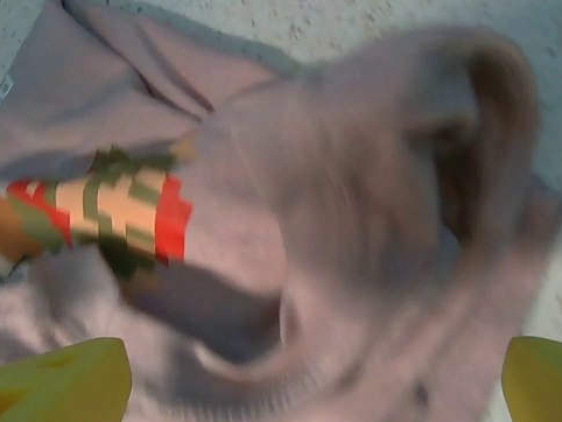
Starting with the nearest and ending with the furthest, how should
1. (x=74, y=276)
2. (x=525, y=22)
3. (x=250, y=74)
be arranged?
(x=525, y=22)
(x=74, y=276)
(x=250, y=74)

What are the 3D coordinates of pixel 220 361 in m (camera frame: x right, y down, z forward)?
(-0.020, 0.050, 0.155)

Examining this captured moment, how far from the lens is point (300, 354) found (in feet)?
0.467

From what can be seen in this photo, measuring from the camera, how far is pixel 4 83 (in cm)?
26.3

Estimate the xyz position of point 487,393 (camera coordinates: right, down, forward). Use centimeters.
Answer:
(7.3, 6.4, 15.8)

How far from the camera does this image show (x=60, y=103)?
247mm

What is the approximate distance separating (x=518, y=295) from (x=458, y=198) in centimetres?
4.3

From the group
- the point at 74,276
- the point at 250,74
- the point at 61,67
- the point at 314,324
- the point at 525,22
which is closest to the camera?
the point at 314,324

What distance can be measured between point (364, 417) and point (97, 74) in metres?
0.208

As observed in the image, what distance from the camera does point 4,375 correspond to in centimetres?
7.8

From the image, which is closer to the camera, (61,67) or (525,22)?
(525,22)

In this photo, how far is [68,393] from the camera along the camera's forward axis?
7.6cm

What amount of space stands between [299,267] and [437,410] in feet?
0.258

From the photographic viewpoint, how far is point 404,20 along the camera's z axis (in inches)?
7.18

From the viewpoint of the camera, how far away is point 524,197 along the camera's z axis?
0.156 meters

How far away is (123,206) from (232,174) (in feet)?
0.160

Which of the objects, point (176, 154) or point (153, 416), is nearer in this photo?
point (153, 416)

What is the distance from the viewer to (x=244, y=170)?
175 mm

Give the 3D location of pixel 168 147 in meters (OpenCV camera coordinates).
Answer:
(-0.050, -0.028, 0.205)

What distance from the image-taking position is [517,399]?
88mm

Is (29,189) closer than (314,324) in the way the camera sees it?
No

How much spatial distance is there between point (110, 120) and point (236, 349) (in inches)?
5.13

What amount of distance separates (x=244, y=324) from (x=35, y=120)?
166 mm
